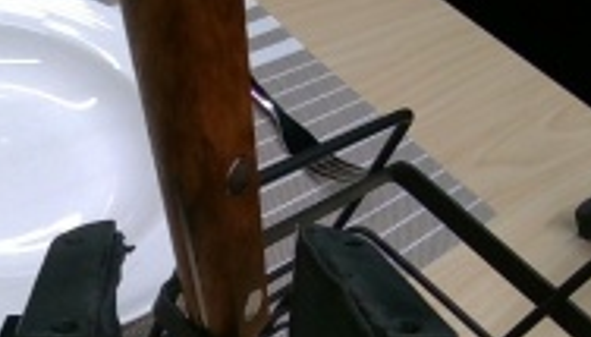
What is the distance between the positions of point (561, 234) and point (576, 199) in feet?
0.119

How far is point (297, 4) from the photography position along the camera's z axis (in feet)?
1.585

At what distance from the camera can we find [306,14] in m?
0.479

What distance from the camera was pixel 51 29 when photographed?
0.324m

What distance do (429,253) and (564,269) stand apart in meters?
0.080

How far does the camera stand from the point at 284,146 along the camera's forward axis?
0.372 meters

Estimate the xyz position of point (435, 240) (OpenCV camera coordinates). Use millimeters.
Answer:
(68, 38, 365)

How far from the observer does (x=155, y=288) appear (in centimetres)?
23.5

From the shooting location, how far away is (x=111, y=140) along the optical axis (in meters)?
0.313

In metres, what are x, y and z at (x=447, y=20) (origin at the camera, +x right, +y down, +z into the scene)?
(0.105, -0.105, 0.542)

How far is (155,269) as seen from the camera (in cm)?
24.4

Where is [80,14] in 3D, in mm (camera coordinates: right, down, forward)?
(-107, -77, 335)

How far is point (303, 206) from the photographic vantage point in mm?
346

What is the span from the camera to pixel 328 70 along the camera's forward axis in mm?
439

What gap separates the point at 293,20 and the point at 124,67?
0.167 meters

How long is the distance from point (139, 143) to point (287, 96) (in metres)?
0.118

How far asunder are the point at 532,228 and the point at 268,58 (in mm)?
176

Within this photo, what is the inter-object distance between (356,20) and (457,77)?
0.076 meters
